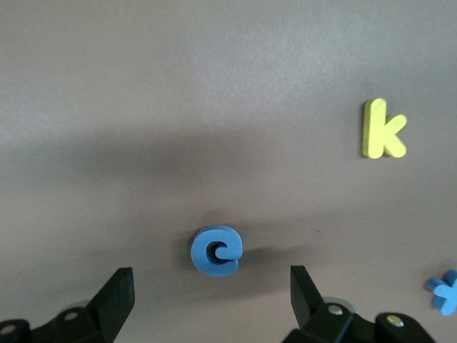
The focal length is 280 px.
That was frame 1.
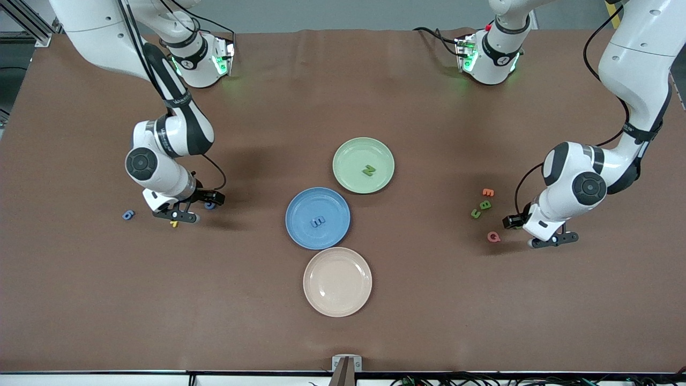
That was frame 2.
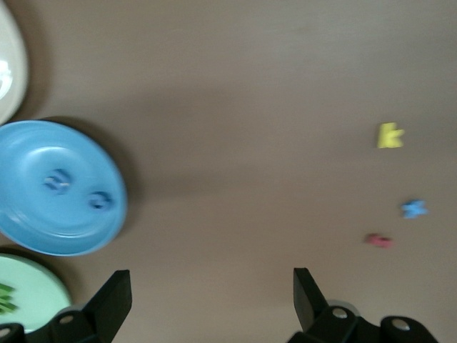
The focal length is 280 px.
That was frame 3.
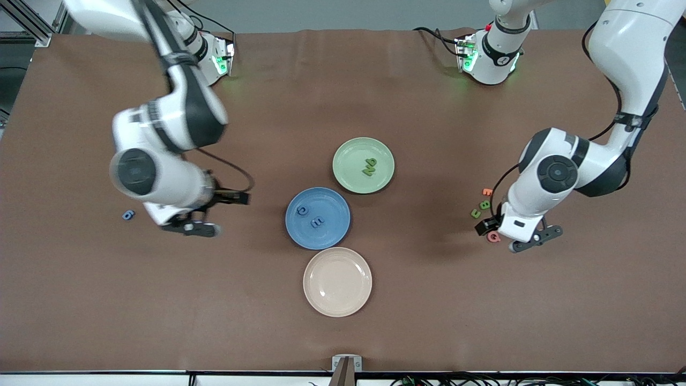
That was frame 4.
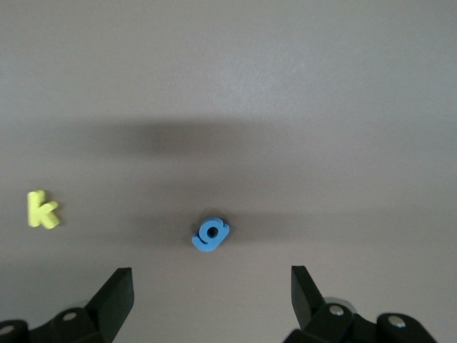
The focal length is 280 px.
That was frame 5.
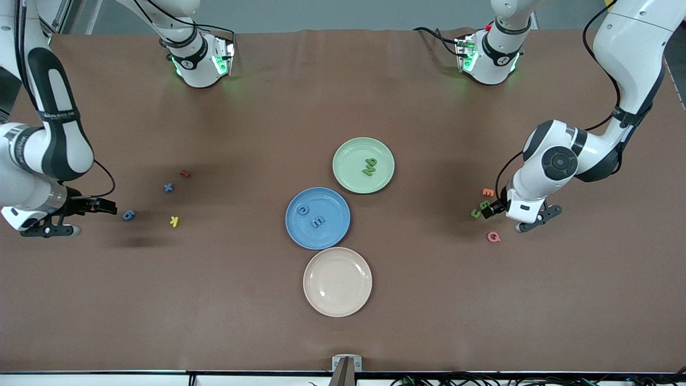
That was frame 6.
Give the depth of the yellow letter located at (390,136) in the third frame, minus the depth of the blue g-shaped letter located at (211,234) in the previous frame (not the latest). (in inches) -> 4.0 inches.
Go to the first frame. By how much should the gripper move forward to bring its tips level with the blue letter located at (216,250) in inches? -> About 0.2 inches.
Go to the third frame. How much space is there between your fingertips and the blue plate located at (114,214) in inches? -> About 10.7 inches.
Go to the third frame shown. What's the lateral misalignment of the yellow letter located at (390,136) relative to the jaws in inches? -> 8.7 inches right.
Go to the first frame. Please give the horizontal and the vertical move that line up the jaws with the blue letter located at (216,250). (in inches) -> 0.1 inches right, 0.5 inches up.
